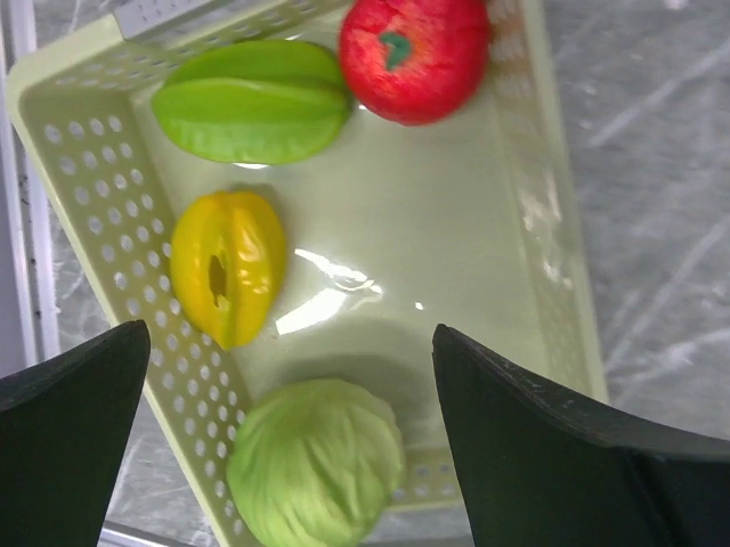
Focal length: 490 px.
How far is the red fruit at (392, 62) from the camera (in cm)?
19.5
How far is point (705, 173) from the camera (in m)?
0.238
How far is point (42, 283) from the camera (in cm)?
35.3
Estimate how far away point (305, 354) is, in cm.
31.8
